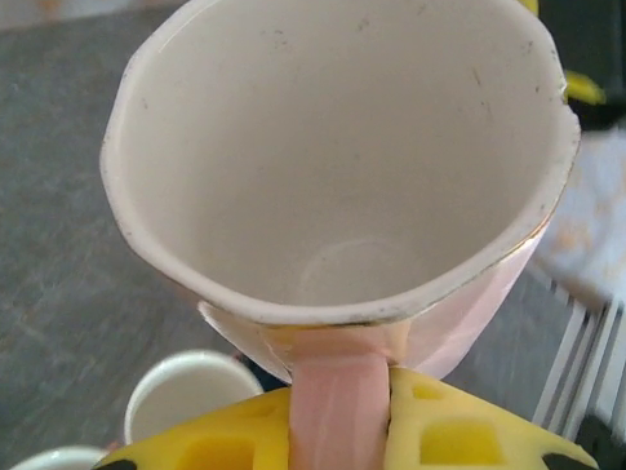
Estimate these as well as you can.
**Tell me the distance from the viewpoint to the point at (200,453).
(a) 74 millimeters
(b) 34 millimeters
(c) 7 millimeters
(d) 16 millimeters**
a

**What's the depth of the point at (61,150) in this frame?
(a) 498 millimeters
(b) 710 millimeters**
a

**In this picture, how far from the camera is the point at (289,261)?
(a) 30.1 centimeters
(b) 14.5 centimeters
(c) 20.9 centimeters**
b

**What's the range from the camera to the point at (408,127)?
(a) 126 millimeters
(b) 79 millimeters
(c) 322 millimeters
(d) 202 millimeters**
a

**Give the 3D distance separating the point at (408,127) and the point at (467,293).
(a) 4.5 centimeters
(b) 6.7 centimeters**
b

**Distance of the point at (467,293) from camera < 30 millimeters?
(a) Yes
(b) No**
b

